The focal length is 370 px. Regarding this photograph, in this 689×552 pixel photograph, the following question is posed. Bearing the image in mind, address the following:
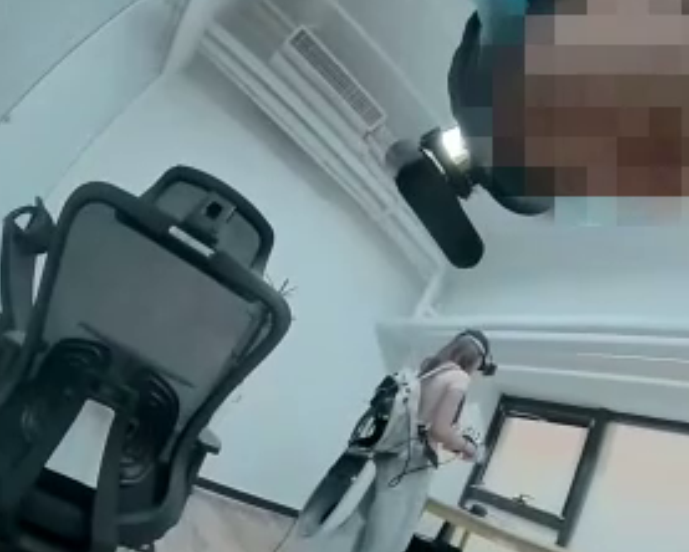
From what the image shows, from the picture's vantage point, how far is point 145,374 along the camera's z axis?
752mm

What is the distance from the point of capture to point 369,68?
9.828ft

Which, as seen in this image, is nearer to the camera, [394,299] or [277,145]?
[277,145]

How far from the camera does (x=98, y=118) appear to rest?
2.093 metres

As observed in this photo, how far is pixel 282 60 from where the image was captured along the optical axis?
8.799 feet

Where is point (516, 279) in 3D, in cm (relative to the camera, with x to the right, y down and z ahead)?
(156.0, -1.3, 325.7)

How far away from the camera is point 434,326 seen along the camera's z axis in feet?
10.188

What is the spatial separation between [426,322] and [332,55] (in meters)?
2.174

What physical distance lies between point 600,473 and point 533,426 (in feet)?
2.349

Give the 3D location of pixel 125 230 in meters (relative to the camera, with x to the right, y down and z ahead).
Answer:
(-0.425, -0.102, 0.722)

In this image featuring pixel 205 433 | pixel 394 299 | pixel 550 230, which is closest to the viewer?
pixel 205 433

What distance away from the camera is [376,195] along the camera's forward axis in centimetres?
331.8

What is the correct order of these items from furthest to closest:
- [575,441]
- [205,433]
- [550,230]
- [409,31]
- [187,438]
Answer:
[550,230] > [409,31] > [575,441] > [205,433] > [187,438]

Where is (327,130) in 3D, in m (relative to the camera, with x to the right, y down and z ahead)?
(-0.148, -1.120, 2.957)

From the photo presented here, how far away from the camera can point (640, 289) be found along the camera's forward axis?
2262 millimetres

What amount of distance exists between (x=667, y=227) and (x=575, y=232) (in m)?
0.832

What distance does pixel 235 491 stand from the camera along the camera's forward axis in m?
2.596

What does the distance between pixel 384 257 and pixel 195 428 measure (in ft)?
10.237

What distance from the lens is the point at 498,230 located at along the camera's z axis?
11.769 feet

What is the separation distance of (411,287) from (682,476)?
117.58 inches

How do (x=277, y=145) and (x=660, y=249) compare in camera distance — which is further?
(x=277, y=145)

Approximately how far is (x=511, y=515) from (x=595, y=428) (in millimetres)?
944

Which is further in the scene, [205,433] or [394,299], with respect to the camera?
[394,299]
